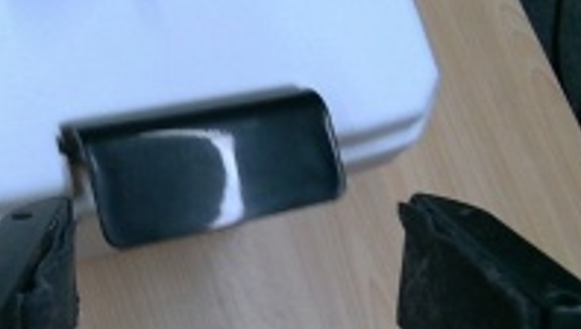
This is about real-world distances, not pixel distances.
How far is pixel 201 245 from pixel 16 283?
244 millimetres

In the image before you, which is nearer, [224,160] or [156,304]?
[224,160]

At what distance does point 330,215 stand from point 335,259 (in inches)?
0.94

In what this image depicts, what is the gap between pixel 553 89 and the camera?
1.465ft

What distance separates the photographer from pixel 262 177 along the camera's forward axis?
17.0cm

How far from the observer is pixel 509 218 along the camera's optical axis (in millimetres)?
396

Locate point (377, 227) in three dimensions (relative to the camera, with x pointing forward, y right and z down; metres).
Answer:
(0.357, 0.045, 0.035)

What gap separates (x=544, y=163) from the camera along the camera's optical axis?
1.386ft

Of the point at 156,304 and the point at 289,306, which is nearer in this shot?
the point at 156,304

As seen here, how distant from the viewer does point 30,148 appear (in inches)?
6.78

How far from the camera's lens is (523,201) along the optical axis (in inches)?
15.94

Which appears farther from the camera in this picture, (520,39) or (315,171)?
(520,39)

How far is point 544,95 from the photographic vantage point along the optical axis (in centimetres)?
44.2

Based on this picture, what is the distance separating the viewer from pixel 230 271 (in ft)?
1.029

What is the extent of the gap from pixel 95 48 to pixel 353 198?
0.651 ft

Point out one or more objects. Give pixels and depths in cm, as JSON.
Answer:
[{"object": "glossy black latch", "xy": [209, 165], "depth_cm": 16.5}]

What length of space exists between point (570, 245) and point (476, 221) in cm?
34.4

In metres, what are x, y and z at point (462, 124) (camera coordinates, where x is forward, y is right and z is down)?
(0.406, 0.100, -0.023)
